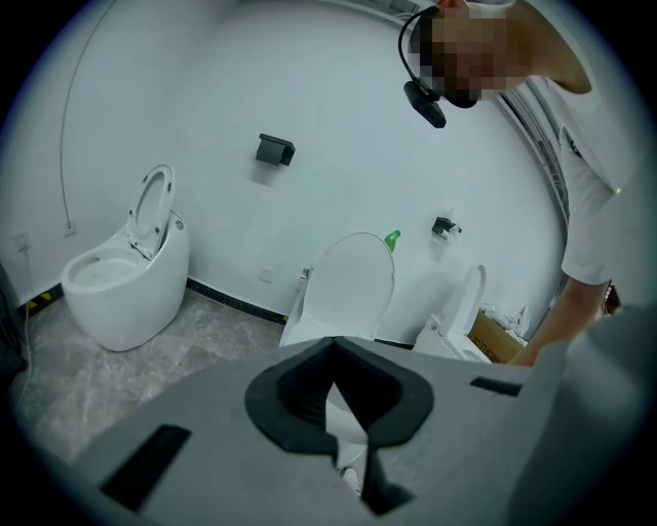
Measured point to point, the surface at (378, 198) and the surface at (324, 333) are 767 mm apart.
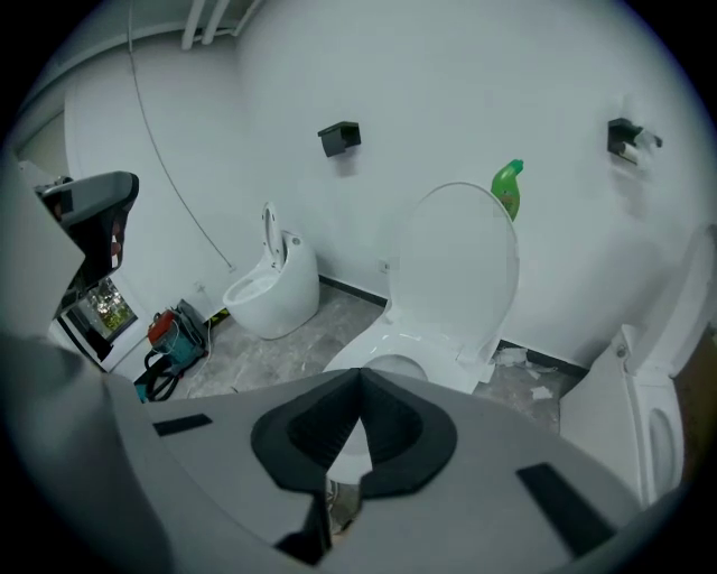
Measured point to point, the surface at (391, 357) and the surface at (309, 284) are 790 mm apart.
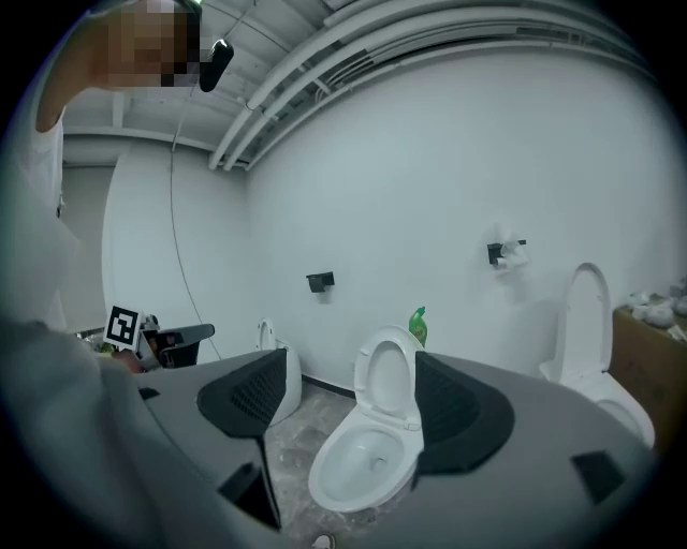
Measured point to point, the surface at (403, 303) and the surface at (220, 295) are 1752 mm apart.
